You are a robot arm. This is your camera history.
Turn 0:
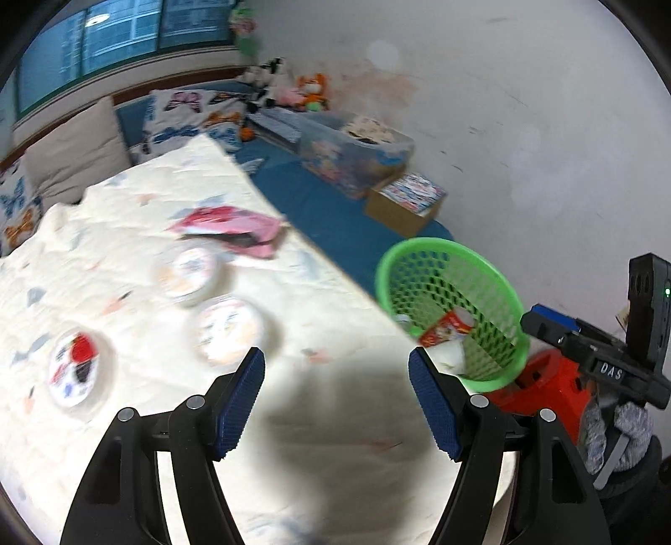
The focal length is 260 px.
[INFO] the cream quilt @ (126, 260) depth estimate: 23.9 centimeters
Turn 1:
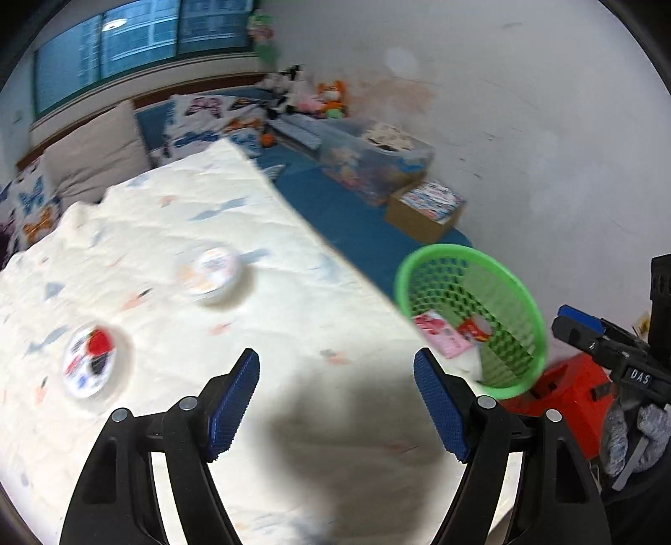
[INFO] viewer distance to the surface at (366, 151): 82.2 centimeters
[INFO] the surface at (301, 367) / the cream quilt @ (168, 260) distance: 20.4 centimeters
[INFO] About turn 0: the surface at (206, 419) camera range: 6.7 centimeters
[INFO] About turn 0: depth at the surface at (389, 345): 23.5 centimeters
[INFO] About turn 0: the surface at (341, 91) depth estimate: 101.6 centimeters
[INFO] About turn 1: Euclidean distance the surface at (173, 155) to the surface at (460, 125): 134.2 centimeters
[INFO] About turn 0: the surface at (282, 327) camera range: 22.9 centimeters
